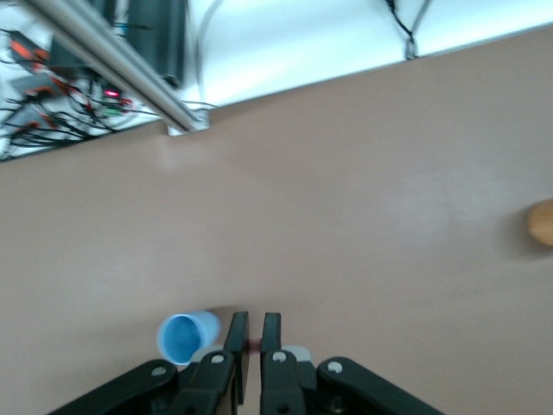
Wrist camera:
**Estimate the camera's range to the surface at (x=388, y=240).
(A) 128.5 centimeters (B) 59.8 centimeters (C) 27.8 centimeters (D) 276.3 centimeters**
B

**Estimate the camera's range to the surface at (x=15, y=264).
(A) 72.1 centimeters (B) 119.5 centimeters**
A

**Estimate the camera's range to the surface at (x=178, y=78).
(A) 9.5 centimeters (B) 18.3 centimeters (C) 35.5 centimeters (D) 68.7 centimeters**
D

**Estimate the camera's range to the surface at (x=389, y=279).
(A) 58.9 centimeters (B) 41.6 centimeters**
A

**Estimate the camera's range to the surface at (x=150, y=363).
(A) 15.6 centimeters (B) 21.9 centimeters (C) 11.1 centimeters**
C

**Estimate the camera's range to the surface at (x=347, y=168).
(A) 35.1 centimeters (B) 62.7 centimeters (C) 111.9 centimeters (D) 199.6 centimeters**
B

